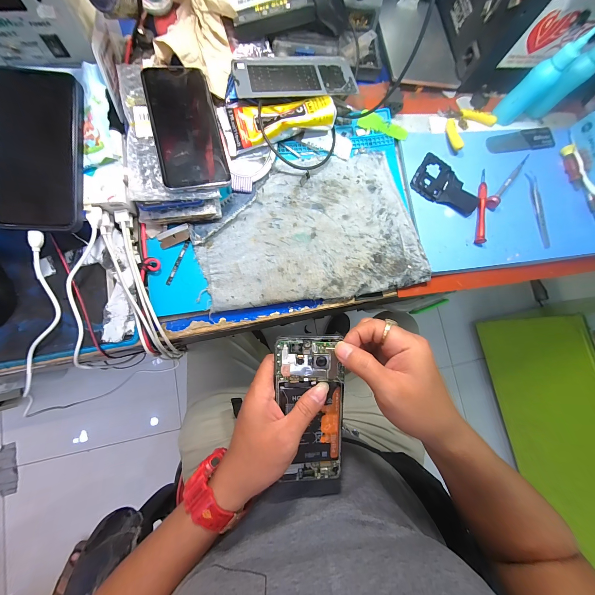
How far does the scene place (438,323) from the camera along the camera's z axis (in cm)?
121.8

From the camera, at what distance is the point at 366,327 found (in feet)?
0.812

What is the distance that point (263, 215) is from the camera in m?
0.327

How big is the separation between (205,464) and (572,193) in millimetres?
637

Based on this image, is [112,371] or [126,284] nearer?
[126,284]

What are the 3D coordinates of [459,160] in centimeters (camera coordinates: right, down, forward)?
(24.0, -20.2, 37.3)

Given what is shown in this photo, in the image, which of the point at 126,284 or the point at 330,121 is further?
the point at 330,121

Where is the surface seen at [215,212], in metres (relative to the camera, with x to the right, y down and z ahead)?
(-0.101, -0.104, 0.307)

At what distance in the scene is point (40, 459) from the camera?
985 mm

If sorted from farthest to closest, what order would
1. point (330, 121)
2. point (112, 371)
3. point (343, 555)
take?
point (112, 371)
point (330, 121)
point (343, 555)

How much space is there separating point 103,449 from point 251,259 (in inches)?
52.26

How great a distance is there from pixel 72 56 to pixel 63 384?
1.127 metres

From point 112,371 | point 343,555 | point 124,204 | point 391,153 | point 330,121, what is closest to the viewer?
point 343,555

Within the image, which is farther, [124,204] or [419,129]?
[419,129]

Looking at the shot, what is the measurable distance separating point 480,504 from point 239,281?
364mm

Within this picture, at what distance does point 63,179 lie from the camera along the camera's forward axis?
10.10 inches

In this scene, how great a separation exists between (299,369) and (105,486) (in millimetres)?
1420

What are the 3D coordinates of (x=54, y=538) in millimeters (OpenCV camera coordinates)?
(-975, 966, 1011)

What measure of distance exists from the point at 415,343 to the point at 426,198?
23.1 cm

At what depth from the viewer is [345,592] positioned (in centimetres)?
21.2

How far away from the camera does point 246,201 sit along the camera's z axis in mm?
321

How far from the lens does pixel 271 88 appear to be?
32.0 cm

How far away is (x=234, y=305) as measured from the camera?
0.992 ft
